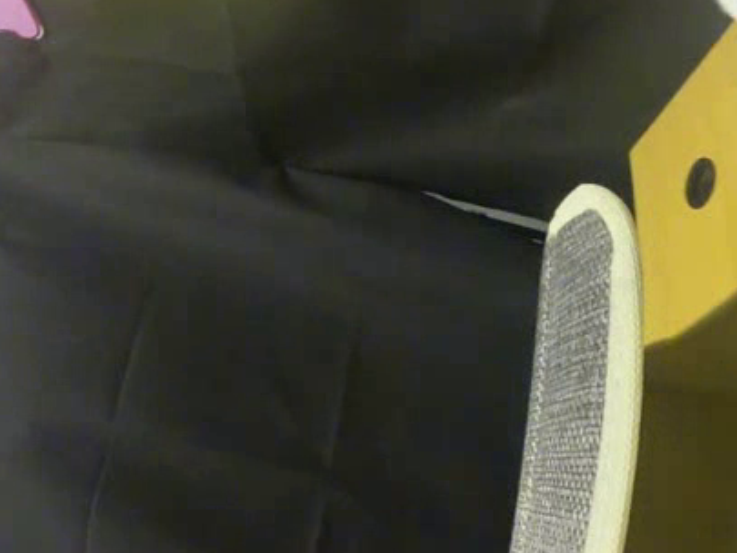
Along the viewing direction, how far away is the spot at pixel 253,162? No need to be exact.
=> 113 cm
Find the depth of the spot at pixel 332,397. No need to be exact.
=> 97 cm
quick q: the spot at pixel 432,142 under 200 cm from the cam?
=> Yes
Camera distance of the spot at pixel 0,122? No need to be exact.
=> 118 cm
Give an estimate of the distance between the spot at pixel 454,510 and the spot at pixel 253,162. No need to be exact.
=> 82 cm
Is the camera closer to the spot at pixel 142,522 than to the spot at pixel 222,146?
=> Yes
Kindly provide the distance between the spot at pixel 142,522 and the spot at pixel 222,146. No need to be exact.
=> 80 cm
